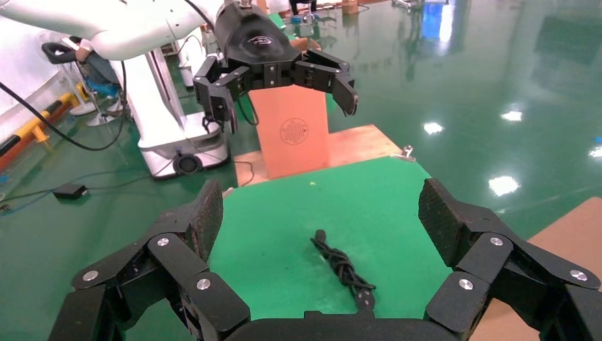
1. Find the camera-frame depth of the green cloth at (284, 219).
Depth: 729 mm.
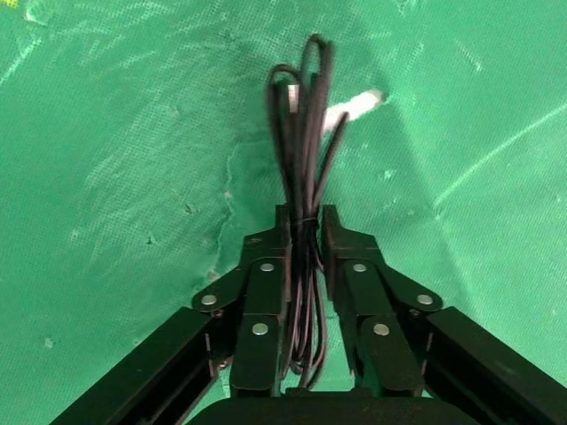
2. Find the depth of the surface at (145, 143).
Depth: 159 mm.
